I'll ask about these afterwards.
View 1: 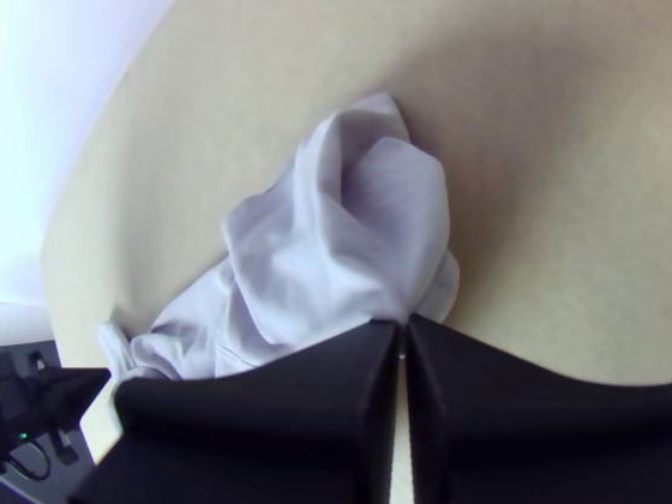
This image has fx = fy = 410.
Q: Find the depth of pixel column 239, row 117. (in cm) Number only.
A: 30.4
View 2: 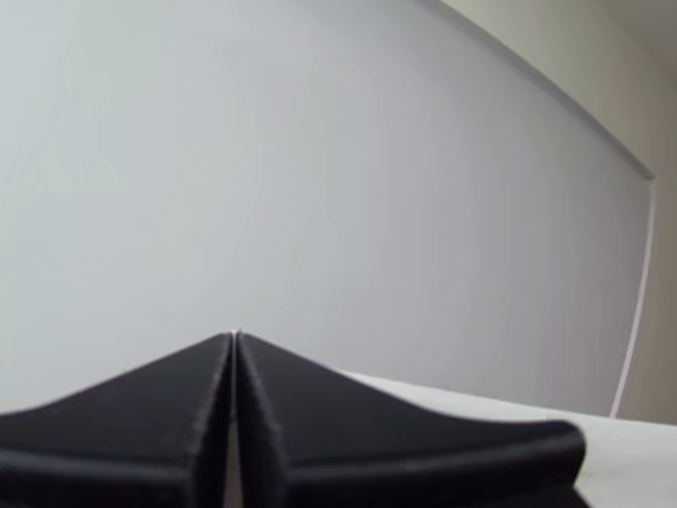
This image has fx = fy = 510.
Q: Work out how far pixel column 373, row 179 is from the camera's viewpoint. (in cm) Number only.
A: 74.2
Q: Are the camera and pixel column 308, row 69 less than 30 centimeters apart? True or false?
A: false
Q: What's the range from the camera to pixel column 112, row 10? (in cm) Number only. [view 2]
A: 56.9
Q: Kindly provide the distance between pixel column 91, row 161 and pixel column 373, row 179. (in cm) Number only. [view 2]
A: 39.9
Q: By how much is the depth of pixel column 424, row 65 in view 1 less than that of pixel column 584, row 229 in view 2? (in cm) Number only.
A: 76.9
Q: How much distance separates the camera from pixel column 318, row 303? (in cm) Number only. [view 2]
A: 70.8
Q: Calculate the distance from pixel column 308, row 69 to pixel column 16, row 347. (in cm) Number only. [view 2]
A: 55.4
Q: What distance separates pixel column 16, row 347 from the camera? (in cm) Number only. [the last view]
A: 52.7
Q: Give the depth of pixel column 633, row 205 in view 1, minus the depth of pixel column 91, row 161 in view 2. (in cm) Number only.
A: -41.6
